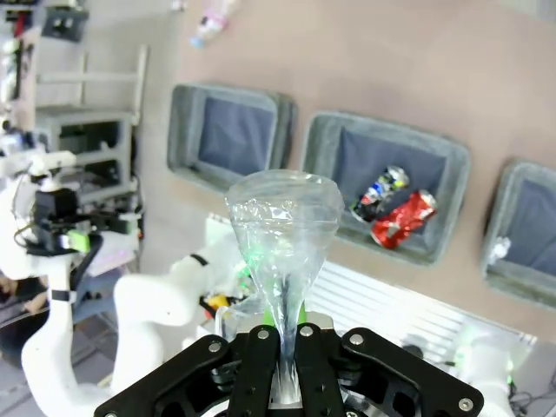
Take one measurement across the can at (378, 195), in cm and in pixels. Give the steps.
Real size ≈ 12.3 cm
Opposite edges: (356, 218), (403, 170)
Apparent size = √((403 - 356)² + (218 - 170)²) = 67 px
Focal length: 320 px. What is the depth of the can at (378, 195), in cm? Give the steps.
Depth = focal length × real size / apparent size = 320 × 12.3 / 67 = 58.7 cm
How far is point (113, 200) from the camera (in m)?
2.398
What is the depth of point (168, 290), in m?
0.679
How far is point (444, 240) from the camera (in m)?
0.481
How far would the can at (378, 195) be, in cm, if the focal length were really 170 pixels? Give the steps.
Depth = focal length × real size / apparent size = 170 × 12.3 / 67 = 31.2 cm
